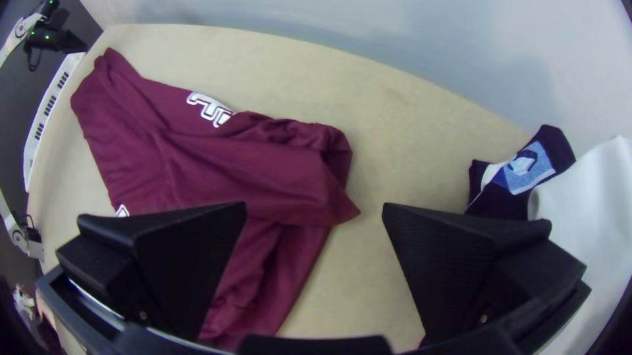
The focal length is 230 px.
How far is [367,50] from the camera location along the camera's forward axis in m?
0.399

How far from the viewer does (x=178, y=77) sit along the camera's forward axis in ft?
0.910

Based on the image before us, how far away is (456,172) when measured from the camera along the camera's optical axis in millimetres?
208

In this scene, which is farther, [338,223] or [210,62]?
[210,62]

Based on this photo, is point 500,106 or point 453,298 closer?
point 453,298

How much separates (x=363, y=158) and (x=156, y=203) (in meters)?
0.222

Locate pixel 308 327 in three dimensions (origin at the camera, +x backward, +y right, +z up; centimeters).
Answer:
(-16.5, -0.8, -16.6)

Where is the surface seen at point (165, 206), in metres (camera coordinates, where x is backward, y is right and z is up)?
(-0.185, -0.151, -0.056)

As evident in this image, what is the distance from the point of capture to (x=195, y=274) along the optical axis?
0.199ft

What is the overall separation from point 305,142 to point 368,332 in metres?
0.194

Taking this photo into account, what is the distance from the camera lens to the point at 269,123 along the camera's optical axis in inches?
8.21

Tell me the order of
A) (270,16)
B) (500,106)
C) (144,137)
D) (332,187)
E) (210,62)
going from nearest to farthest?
(332,187) < (144,137) < (210,62) < (500,106) < (270,16)

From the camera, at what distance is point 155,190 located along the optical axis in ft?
0.642

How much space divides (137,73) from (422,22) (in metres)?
0.489

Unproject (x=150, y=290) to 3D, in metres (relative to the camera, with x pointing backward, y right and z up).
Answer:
(-0.040, -0.045, -0.038)

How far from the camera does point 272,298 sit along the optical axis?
0.554 ft

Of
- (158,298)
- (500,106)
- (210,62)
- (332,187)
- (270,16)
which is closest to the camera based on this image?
(158,298)

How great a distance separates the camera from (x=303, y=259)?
0.182m

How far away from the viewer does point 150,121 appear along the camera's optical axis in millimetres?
232

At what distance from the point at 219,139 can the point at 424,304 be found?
0.202m

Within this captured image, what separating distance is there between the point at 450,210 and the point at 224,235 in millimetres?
208

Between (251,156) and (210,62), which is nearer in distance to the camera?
(251,156)

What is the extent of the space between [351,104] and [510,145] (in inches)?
8.63
